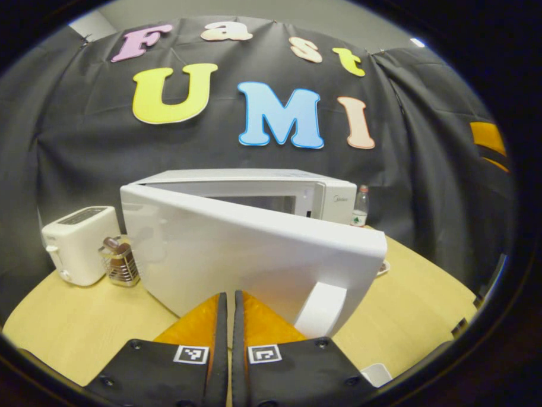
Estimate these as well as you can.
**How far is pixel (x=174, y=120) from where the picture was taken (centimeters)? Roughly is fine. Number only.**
55

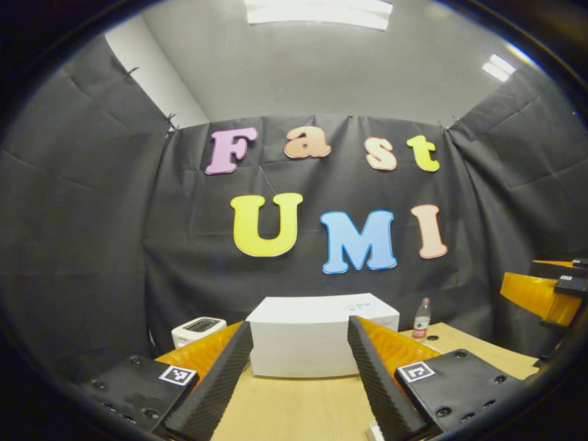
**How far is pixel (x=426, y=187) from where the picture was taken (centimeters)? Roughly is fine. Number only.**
101

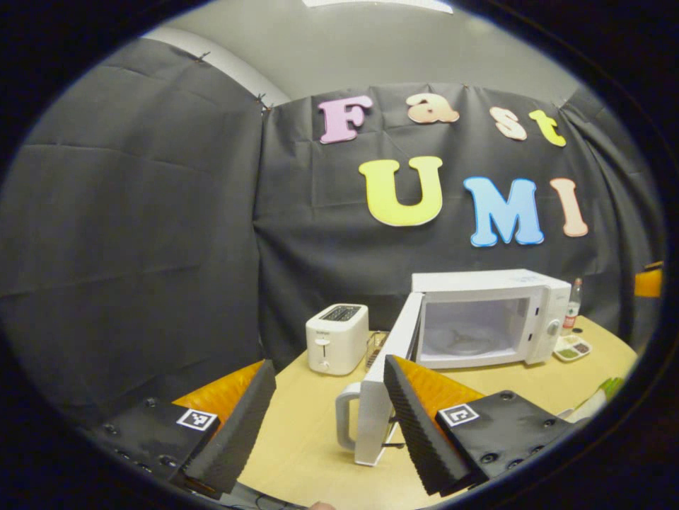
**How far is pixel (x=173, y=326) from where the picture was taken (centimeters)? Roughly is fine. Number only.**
55

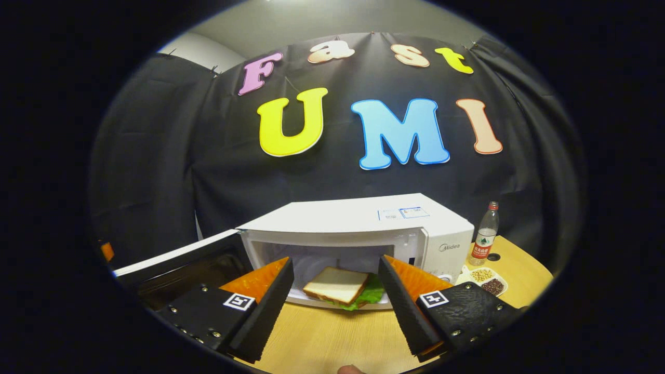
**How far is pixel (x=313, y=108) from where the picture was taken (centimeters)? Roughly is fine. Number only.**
58

